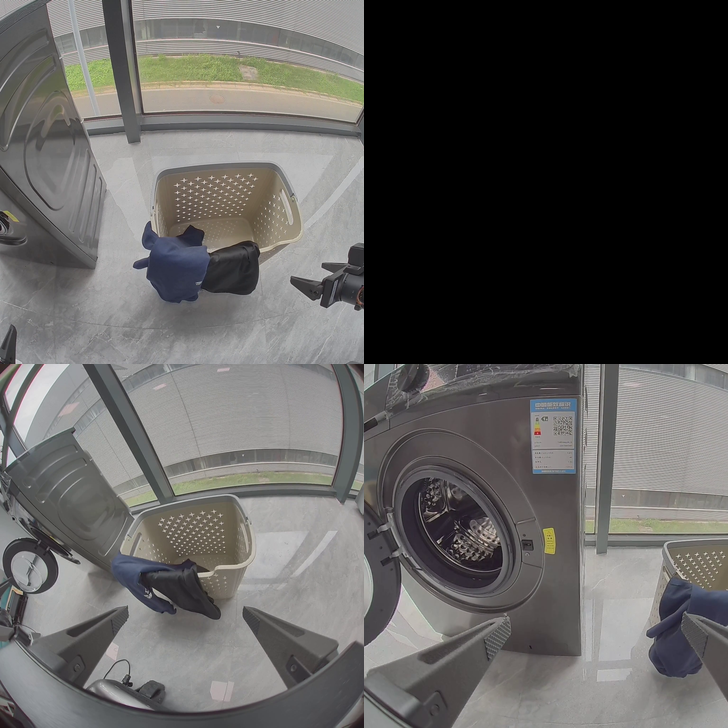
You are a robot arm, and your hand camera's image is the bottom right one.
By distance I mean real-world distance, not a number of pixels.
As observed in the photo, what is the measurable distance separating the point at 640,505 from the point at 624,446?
39.1 cm

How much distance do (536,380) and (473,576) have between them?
0.49 meters

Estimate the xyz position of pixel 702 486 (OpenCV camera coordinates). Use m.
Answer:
(0.993, -0.373, 0.871)

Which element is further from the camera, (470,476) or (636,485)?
(636,485)

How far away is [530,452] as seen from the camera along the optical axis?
0.26m

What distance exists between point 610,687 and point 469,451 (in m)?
0.71

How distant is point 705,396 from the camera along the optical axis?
22.50 inches

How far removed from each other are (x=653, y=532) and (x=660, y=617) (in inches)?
33.70

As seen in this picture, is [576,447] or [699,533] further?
[699,533]

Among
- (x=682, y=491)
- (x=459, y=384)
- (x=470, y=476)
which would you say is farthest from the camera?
(x=682, y=491)

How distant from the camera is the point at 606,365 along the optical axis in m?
0.55

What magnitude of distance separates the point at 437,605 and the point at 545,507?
51.2cm

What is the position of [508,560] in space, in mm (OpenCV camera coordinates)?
(-79, 31, 395)

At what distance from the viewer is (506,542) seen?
37.1 centimetres

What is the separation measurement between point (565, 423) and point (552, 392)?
0.160ft

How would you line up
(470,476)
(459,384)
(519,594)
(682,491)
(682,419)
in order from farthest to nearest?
(682,491), (682,419), (519,594), (470,476), (459,384)

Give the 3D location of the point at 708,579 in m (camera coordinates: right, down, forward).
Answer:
(0.641, 0.156, 0.561)

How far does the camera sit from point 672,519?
1037mm

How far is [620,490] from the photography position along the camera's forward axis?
3.322 ft

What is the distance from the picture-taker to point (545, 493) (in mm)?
292

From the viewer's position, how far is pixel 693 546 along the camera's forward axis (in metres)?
0.50

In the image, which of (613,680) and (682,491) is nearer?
(613,680)

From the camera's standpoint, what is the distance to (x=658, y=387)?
2.086ft
